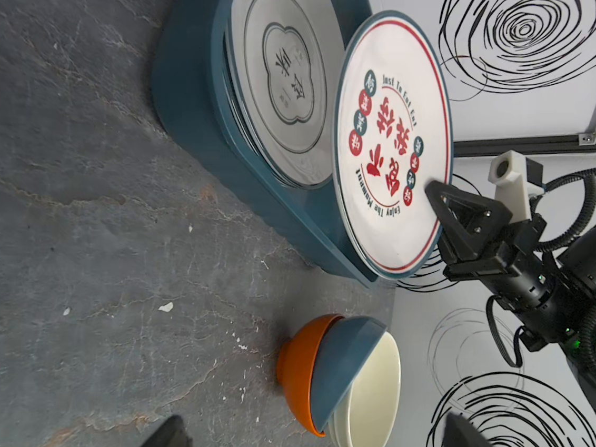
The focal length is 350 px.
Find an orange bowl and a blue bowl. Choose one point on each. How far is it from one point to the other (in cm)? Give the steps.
Orange bowl: pixel (298, 353), depth ≈ 34.4 cm
Blue bowl: pixel (350, 340), depth ≈ 32.7 cm
Difference in the image plane ≈ 5.2 cm
Depth difference = 34.4 - 32.7 = 1.7 cm
Straight-line distance = sqrt(difference in the image plane^2 + depth difference^2) = sqrt(5.2^2 + 1.7^2) = 5.5 cm
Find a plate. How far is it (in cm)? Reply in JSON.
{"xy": [393, 145], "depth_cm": 31.3}
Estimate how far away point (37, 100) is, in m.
0.170
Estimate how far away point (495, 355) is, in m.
0.753
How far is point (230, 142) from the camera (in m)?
0.190
